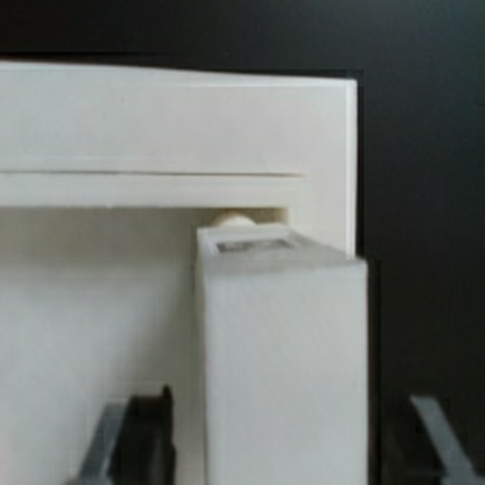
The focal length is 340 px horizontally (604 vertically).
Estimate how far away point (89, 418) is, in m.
0.146
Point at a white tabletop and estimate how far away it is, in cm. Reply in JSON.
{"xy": [130, 260], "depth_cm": 14.5}
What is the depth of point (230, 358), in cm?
6.0
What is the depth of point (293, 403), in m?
0.063
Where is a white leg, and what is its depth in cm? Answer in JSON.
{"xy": [282, 358], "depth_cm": 6.2}
